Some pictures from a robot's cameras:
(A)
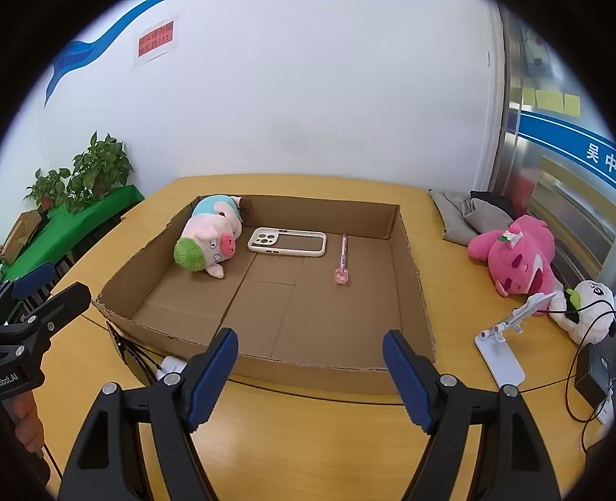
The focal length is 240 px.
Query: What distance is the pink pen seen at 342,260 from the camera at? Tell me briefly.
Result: 40.8 cm.
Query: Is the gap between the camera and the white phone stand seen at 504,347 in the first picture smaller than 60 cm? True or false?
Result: true
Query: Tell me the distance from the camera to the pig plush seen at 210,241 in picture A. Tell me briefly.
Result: It's roughly 35.8 cm from the lens.
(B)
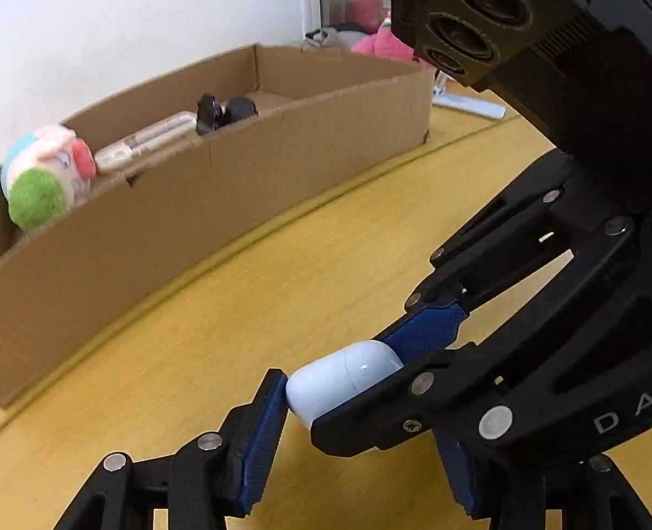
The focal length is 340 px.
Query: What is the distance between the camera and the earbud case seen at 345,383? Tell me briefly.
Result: That's 10.7 cm.
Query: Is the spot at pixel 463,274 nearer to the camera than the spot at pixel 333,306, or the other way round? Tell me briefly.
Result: Should be the spot at pixel 463,274.
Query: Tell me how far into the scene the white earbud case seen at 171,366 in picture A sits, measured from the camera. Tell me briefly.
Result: About 23.7 cm.
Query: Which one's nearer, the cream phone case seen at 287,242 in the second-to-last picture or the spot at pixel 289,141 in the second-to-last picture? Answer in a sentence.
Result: The nearer one is the cream phone case seen at 287,242 in the second-to-last picture.
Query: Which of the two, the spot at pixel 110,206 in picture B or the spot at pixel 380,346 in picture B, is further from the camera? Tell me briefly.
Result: The spot at pixel 110,206 in picture B.
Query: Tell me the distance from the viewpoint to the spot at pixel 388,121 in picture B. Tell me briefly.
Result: Depth: 25.2 cm.
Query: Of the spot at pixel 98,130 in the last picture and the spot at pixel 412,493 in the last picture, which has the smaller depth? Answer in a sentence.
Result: The spot at pixel 412,493 in the last picture is the nearer one.
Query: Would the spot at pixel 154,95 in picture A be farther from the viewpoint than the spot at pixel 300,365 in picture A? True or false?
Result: true
